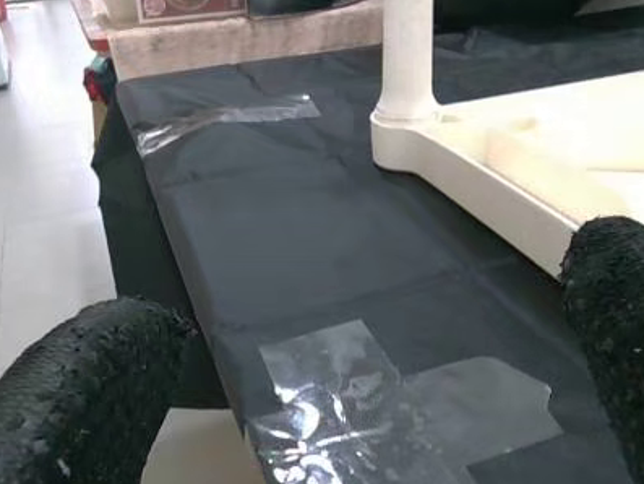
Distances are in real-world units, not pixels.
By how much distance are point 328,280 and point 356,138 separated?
0.216 meters

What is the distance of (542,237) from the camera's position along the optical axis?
1.198 ft

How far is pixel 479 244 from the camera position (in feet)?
1.301

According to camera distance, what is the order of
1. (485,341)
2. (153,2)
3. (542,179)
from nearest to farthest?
1. (485,341)
2. (542,179)
3. (153,2)

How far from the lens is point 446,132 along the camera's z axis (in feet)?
1.534

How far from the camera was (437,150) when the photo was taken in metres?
0.457

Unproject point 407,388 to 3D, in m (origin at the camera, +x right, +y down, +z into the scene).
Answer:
(0.037, 0.065, 0.288)

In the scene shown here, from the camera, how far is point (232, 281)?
0.379 metres

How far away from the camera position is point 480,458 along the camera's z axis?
24.9 centimetres

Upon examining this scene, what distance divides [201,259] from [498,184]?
0.613ft

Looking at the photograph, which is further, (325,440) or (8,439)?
(325,440)

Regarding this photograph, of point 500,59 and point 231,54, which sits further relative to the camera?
point 231,54

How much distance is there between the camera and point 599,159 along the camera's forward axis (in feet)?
1.544

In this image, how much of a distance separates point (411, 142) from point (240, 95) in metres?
0.277

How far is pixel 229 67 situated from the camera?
2.669 feet

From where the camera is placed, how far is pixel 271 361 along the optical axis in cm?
31.2

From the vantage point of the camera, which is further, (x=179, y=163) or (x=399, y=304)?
(x=179, y=163)

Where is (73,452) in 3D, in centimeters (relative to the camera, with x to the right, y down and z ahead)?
(-2.6, 2.2, 6.8)

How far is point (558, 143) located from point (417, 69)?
4.49 inches

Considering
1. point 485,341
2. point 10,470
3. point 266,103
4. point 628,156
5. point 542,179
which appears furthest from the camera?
point 266,103

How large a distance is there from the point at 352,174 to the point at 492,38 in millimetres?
456

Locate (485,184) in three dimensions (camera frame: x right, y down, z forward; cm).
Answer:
(10.1, -3.6, 41.0)

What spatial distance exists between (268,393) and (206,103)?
1.443ft
